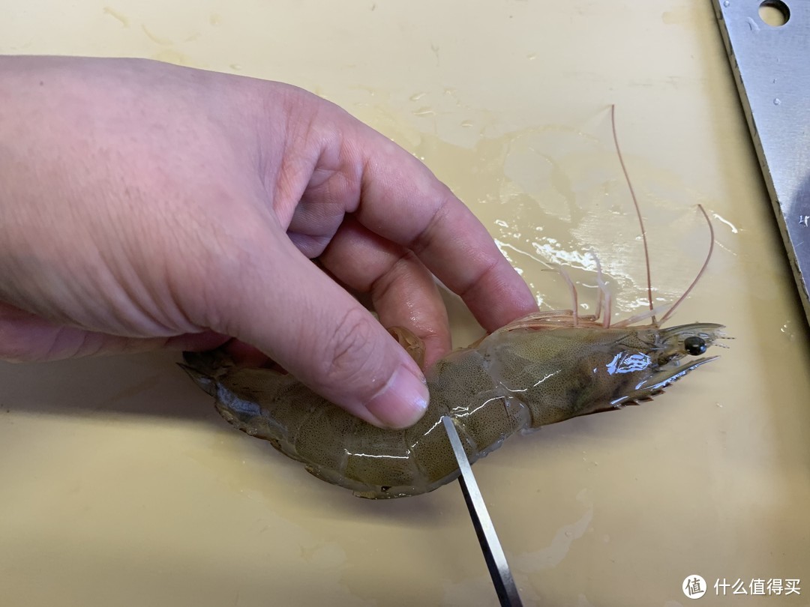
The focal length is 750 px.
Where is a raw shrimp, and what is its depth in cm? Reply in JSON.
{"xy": [466, 393], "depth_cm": 19.1}
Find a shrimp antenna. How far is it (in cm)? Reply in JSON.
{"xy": [637, 210], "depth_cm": 22.3}
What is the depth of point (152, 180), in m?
0.14
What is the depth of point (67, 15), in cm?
24.7
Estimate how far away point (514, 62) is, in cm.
24.2
